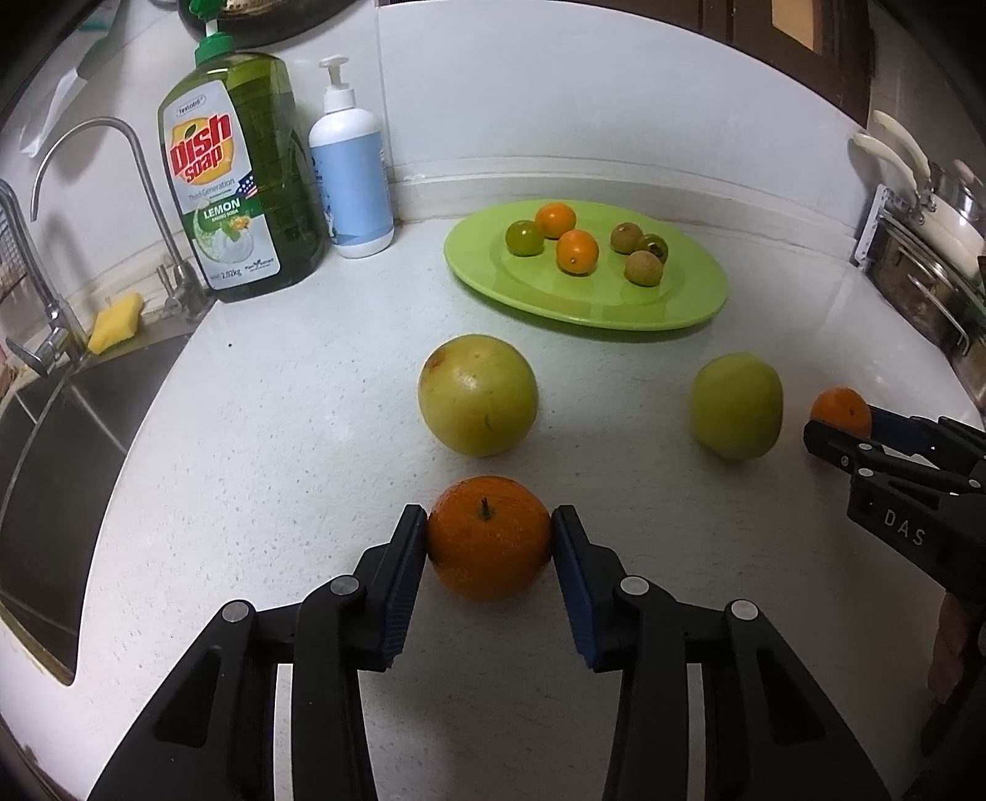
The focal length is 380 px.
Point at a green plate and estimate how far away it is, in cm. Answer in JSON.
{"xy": [693, 290], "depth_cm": 23.2}
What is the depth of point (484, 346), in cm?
14.0
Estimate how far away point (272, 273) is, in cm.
26.0
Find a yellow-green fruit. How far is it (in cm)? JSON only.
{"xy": [737, 393], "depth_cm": 13.0}
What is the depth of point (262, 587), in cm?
12.4
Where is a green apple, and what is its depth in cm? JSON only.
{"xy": [477, 387], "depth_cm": 13.4}
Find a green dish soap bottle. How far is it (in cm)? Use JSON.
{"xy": [238, 165], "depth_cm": 18.2}
